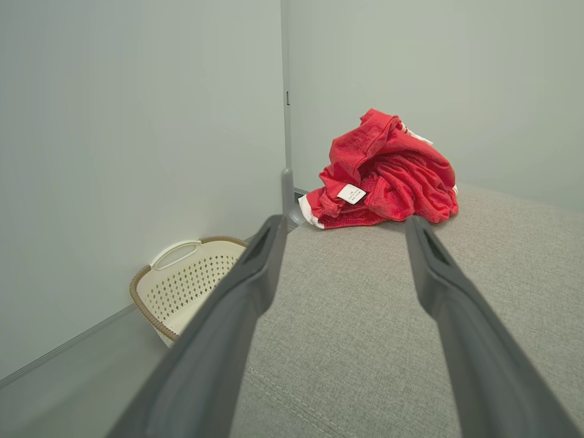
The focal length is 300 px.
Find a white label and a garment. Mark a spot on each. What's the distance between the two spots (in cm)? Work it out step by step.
White label: pixel (351, 193), depth ≈ 39.8 cm
Garment: pixel (387, 162), depth ≈ 41.9 cm
Difference in the image plane ≈ 6.8 cm
Depth difference = 41.9 − 39.8 = 2.1 cm
Distance = √(difference in the image plane² + depth difference²) = √(6.8² + 2.1²) = 7.1 cm
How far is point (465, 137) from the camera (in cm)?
81.6
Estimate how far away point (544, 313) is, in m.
0.28
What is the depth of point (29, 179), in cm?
43.2
